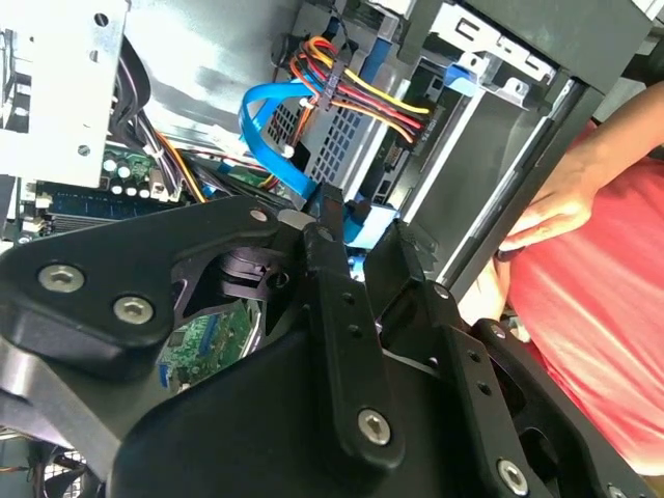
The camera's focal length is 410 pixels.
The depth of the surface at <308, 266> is 11 centimeters.
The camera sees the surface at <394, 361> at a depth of 9 centimeters.
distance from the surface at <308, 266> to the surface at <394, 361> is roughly 3 centimeters
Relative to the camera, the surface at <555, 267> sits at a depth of 65 centimeters.
